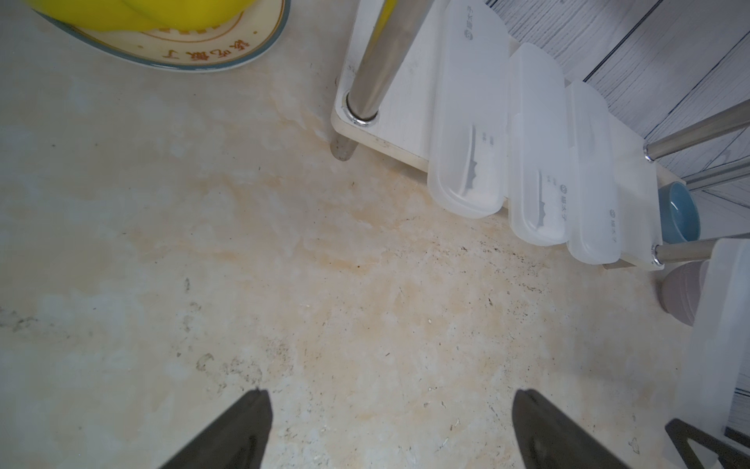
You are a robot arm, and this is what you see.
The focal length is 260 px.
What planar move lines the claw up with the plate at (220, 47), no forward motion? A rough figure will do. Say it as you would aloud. One hundred forty millimetres to the left and one hundred thirty millimetres up
